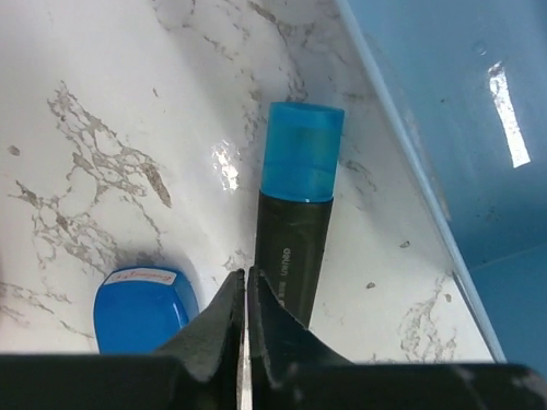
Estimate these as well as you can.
Question: In this picture, how far from the camera is the spot at pixel x=129, y=24 in cm?
Answer: 15.3 centimetres

Question: In this picture, how far from the camera is the spot at pixel x=298, y=149 in cm?
Answer: 14.7 centimetres

Question: In this picture, how far from the camera is the spot at pixel x=114, y=22 in cm?
Answer: 15.3 centimetres

Question: In this picture, how far from the camera is the spot at pixel x=210, y=211 in cm?
Answer: 17.6 centimetres

Question: In this picture, how far from the camera is the spot at pixel x=281, y=222 in cm?
Answer: 15.6 centimetres

Question: In this picture, how far from the camera is the spot at pixel x=491, y=3 in cm?
Answer: 14.4 centimetres

Question: what depth is the spot at pixel x=336, y=375 at
I need it in cm.
Answer: 3.3 centimetres

Question: How long would a straight line from the spot at pixel x=298, y=149 to the spot at pixel x=281, y=222 be in cm?
Answer: 2.7 centimetres

